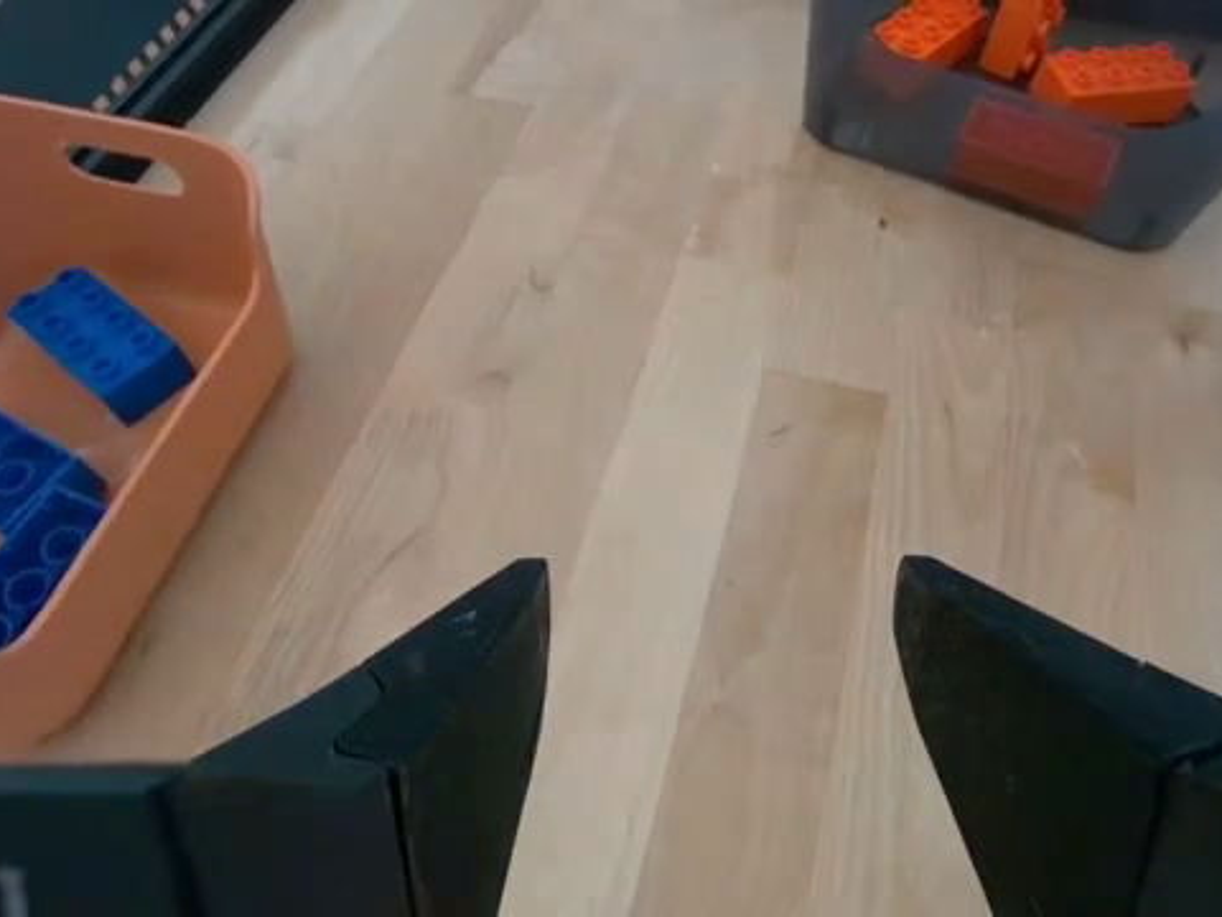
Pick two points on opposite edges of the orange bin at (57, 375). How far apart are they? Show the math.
Real size ≈ 20.4 cm
Endpoints: (57, 108), (57, 727)
Size in the image = 727 − 108 = 619 px
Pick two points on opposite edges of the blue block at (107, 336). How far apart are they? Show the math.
Real size ≈ 3.0 cm
Endpoints: (74, 373), (132, 309)
Size in the image = √((132 − 74)² + (373 − 309)²) = 86 px
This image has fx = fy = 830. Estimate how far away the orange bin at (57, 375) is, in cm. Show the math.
Depth = focal length × real size / size in the image = 830 × 20.4 / 619 = 27.4 cm
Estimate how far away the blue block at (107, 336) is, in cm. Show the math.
Depth = focal length × real size / size in the image = 830 × 3.0 / 86 = 29.0 cm
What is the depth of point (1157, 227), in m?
0.344
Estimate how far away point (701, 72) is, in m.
0.418
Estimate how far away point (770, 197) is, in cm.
37.3
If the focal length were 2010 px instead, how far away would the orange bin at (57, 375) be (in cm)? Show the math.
Depth = focal length × real size / size in the image = 2010 × 20.4 / 619 = 66.2 cm
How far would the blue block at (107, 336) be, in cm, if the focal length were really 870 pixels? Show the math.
Depth = focal length × real size / size in the image = 870 × 3.0 / 86 = 30.3 cm
